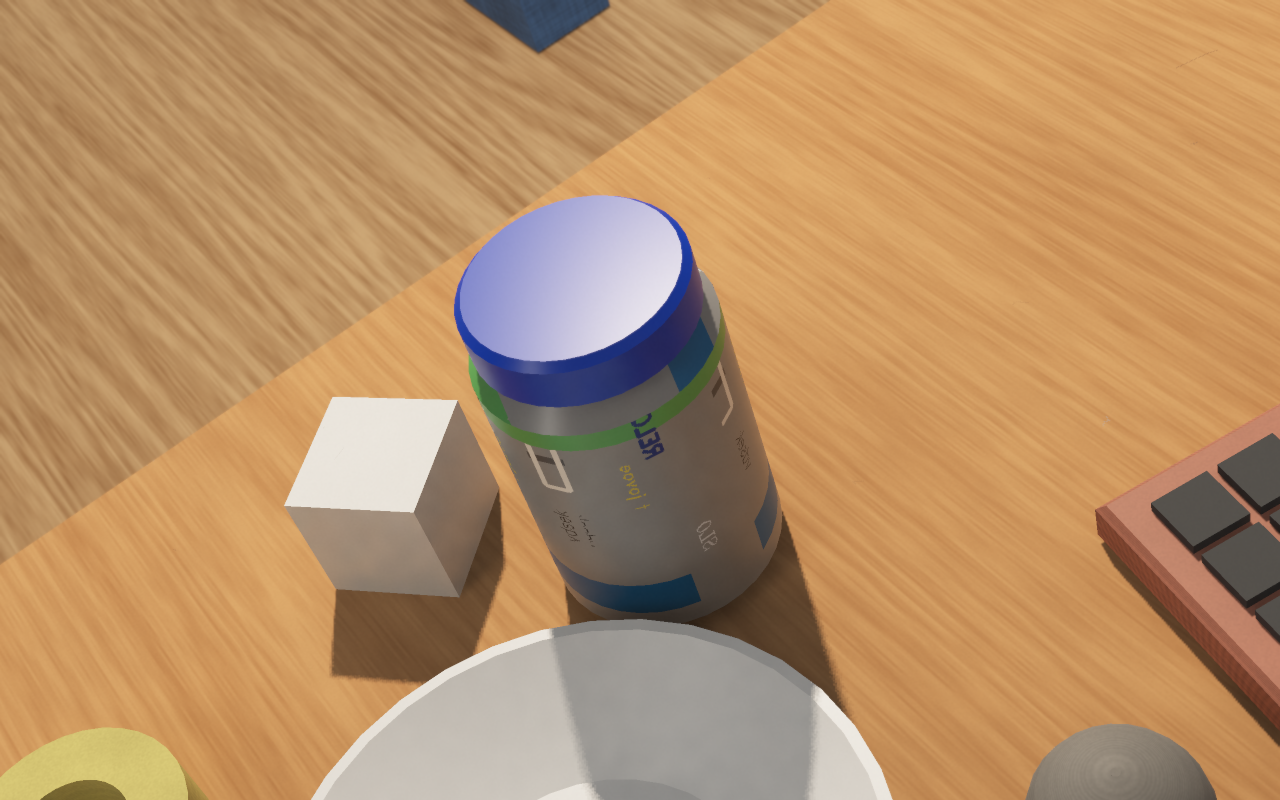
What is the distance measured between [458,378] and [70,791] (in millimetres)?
162

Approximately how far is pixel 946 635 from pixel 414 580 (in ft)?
0.465

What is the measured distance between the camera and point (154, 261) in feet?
6.645

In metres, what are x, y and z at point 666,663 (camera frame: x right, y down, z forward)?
(0.006, 0.063, 0.445)

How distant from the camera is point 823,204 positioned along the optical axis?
0.566m

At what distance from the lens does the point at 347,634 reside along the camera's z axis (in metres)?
0.501

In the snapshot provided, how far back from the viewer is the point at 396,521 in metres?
0.478

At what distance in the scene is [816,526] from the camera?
48.6 cm

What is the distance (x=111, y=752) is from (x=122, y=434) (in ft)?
4.718

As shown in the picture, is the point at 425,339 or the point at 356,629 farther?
the point at 425,339

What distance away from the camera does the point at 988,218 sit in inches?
21.44

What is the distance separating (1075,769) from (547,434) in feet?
0.438

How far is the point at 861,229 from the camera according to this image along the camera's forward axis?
55.5cm

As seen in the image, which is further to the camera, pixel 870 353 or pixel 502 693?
pixel 870 353

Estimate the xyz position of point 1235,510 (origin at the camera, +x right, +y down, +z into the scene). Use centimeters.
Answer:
(13.9, 2.6, 43.7)

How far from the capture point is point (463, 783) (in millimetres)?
448

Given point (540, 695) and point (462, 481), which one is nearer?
point (540, 695)
